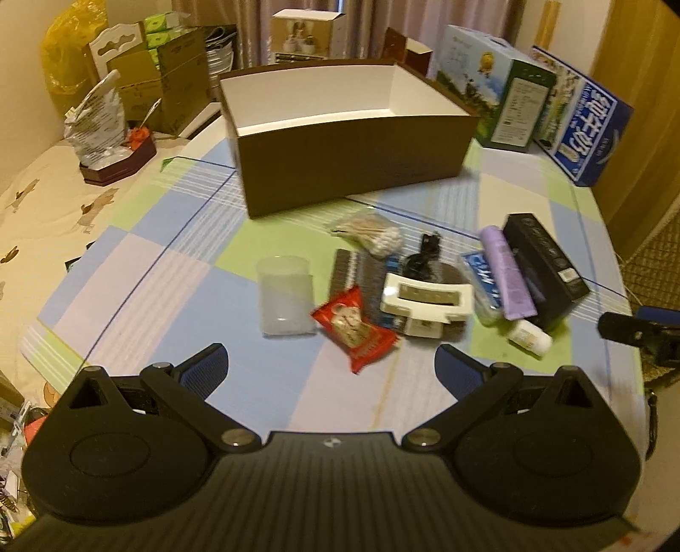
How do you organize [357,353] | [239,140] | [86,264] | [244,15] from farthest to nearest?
[244,15] → [86,264] → [239,140] → [357,353]

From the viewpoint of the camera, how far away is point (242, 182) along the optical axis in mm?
337

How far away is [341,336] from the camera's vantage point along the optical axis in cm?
27.1

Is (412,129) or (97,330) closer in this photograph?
(97,330)

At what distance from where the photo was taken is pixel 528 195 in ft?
1.521

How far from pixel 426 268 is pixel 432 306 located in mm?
57

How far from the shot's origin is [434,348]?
294mm

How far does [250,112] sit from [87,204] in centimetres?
69.6

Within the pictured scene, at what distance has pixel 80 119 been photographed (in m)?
0.714

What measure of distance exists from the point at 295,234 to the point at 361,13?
52.74 inches

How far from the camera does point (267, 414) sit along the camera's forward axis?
0.804 ft

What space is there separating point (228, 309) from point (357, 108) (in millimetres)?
470

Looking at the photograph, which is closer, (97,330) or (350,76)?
(97,330)

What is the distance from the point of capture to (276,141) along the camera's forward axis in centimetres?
31.1

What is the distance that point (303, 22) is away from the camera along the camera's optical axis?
0.492 metres

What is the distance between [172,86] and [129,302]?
3.447 ft

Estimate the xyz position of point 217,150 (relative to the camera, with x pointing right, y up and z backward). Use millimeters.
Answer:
(-190, 196, -474)

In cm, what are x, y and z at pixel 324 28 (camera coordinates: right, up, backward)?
(-1.5, 47.9, -49.5)

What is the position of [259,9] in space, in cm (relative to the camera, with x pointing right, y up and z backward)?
(-36.3, 129.5, -115.4)

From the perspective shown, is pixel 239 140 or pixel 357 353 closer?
pixel 357 353

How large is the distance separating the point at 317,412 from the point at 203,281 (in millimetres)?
181

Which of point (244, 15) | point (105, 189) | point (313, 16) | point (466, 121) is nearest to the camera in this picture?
point (466, 121)

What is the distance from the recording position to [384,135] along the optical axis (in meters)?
0.355
